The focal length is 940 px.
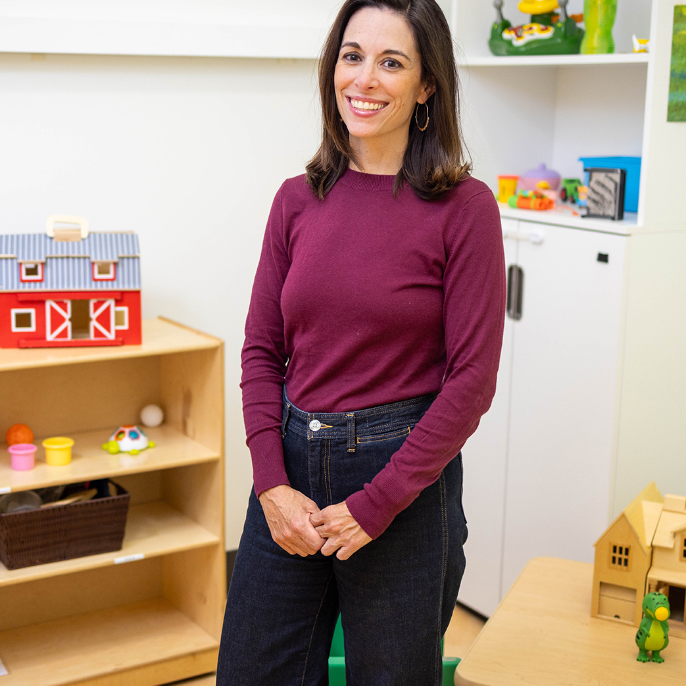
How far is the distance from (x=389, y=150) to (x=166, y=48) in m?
1.27

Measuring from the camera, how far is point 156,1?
2485 mm

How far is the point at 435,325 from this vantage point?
1353mm

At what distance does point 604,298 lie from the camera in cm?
233

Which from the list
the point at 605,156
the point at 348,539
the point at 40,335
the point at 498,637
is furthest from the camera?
the point at 605,156

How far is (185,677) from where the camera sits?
98.5 inches

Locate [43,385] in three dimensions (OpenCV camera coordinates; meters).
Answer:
(-0.80, 0.11, 2.52)

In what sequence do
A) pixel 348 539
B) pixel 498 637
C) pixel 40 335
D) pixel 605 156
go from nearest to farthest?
pixel 348 539 < pixel 498 637 < pixel 40 335 < pixel 605 156

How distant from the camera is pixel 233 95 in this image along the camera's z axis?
8.62 feet

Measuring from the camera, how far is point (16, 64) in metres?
2.35

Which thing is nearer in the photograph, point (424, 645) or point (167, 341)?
point (424, 645)

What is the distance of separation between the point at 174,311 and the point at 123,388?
258 millimetres

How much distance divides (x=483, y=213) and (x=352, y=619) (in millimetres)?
628

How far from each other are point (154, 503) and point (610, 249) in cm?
146

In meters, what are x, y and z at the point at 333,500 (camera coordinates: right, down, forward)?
(-0.01, 0.23, 1.38)

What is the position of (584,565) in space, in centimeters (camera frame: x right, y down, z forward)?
(53, 49, 205)

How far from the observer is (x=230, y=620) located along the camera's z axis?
4.76 feet

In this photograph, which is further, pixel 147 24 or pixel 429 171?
pixel 147 24

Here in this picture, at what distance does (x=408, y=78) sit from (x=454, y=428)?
51 centimetres

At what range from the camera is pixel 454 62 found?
141cm

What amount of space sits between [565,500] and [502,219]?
79 centimetres

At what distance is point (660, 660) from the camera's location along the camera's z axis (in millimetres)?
1661

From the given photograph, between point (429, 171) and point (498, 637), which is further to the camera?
point (498, 637)
